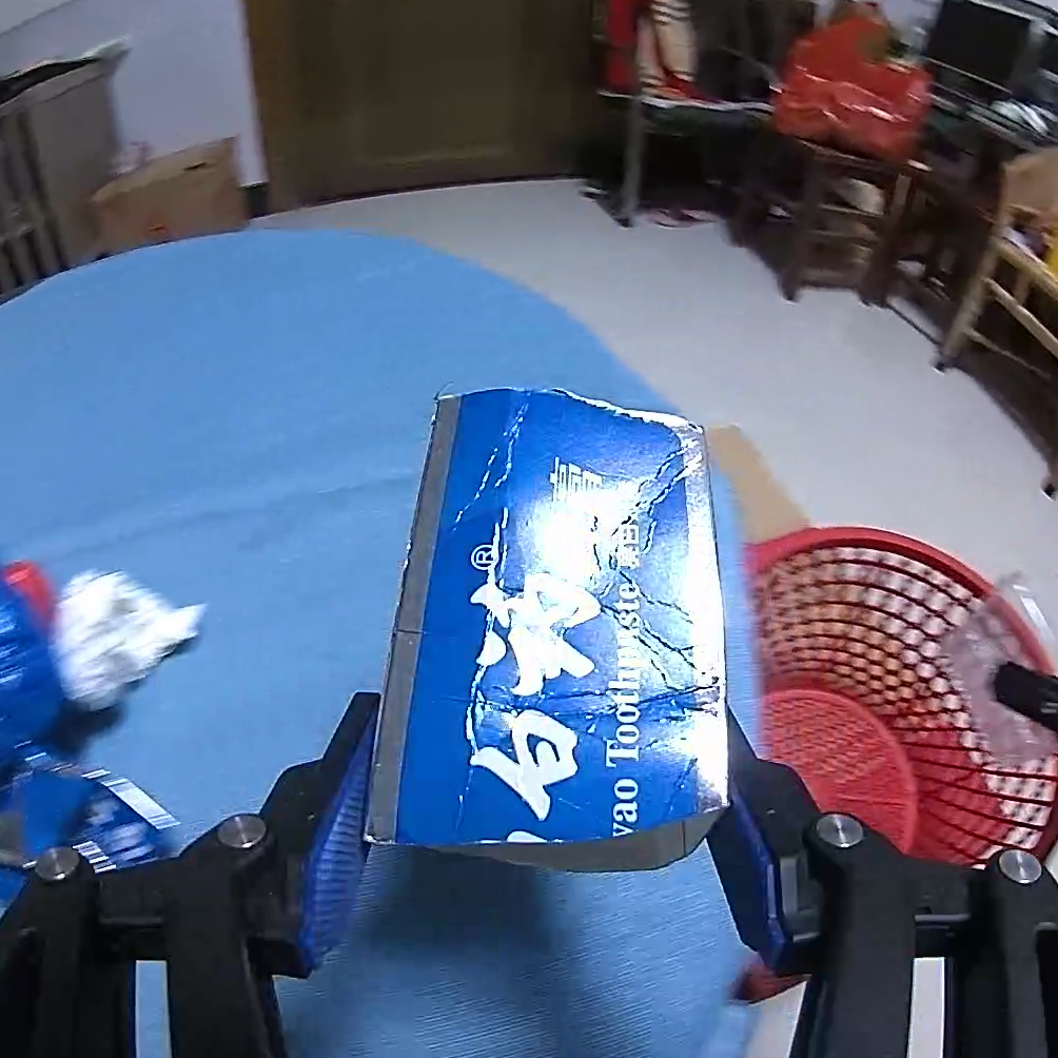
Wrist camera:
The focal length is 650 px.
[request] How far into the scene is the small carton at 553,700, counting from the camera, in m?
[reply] 0.09
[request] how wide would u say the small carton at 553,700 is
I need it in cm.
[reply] 5
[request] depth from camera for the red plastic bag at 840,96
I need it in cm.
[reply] 125
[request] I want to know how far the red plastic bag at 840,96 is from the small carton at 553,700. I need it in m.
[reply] 1.85
